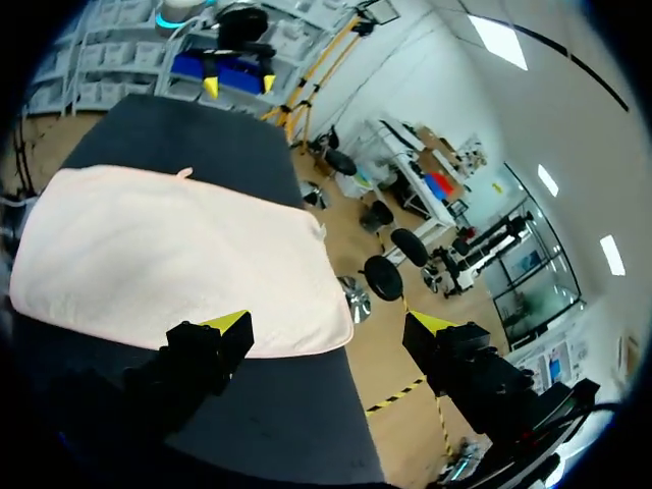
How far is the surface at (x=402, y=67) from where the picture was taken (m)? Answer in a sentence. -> That's 1.66 meters.
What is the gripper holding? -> The gripper isn't holding anything; its jaws are open and empty.
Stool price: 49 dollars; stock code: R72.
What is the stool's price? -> The stool's price is 49 dollars.
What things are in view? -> In view are a pale pink towel, a dark table, round stools, shelves of bins, a yellow tripod, a white desk, ceiling lights and robot grippers.
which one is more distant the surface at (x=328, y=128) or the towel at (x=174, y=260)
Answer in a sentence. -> The surface at (x=328, y=128) sits farther back.
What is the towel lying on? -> The towel is lying on the dark table.
